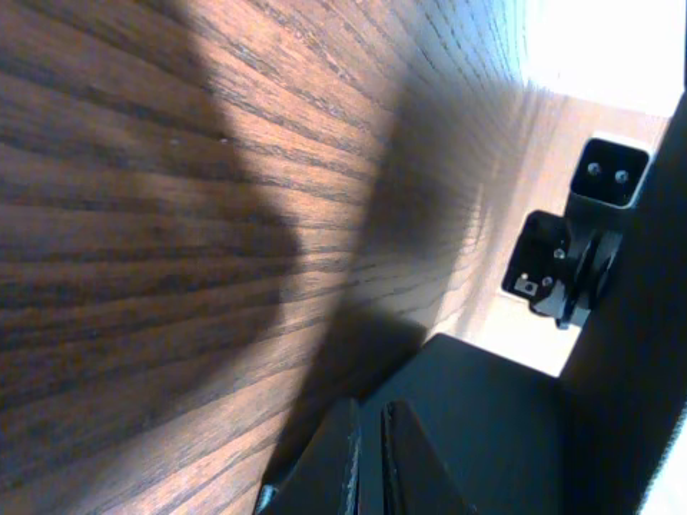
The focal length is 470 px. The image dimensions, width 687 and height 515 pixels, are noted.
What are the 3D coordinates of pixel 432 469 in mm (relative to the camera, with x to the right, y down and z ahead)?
(12, 29, 63)

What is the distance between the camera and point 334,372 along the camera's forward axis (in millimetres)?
154

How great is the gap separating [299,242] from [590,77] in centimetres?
82.7

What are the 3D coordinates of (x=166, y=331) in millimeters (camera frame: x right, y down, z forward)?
(-27, 11, 73)

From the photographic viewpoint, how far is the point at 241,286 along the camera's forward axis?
87 millimetres

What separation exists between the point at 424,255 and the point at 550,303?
127 millimetres

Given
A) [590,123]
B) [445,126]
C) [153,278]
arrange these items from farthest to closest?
1. [590,123]
2. [445,126]
3. [153,278]

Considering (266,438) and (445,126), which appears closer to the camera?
(266,438)

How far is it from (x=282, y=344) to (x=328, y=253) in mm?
25

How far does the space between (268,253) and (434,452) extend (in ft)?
0.156

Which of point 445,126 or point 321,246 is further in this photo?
point 445,126

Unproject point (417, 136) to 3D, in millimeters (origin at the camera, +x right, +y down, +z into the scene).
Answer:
(24, -39, 150)

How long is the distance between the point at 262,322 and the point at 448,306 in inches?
11.18

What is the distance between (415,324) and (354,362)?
0.313 ft

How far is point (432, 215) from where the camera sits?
0.210m

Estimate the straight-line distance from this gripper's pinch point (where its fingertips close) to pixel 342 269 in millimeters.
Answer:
48

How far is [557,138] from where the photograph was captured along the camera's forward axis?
0.882m

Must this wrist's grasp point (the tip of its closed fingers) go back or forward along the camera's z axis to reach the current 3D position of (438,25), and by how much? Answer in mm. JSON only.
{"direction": "forward", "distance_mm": 39}

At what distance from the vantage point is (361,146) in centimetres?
11.4

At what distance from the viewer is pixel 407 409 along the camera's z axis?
0.084 meters

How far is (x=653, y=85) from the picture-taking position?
0.681 metres

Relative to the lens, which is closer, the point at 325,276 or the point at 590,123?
the point at 325,276

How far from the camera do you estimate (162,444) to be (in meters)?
0.082

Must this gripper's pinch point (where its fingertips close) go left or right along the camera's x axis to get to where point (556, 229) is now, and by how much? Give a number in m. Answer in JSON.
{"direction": "right", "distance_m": 0.142}

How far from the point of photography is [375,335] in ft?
0.613

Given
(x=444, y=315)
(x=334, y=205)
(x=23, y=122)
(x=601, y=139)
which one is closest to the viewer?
(x=23, y=122)

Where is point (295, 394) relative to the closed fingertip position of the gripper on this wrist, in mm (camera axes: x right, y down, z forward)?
(-19, 4, 35)
